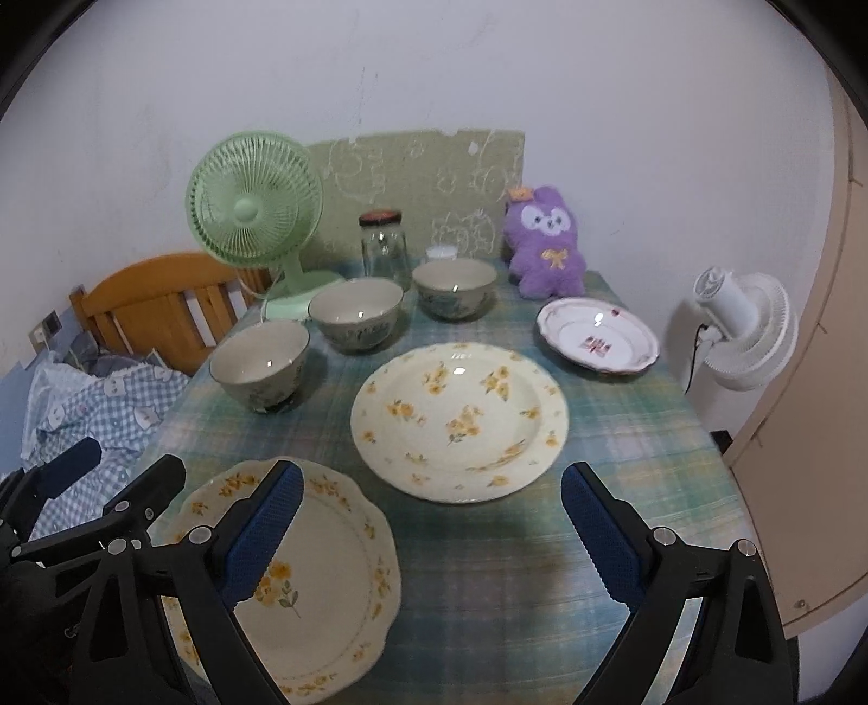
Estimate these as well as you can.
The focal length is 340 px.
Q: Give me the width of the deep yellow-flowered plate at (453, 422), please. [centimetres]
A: 20.1
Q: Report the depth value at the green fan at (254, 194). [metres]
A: 0.356
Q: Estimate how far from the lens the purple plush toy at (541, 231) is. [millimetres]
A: 501
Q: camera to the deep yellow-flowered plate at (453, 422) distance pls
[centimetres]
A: 33.5
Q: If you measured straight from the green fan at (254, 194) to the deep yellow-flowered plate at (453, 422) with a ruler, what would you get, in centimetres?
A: 38.8
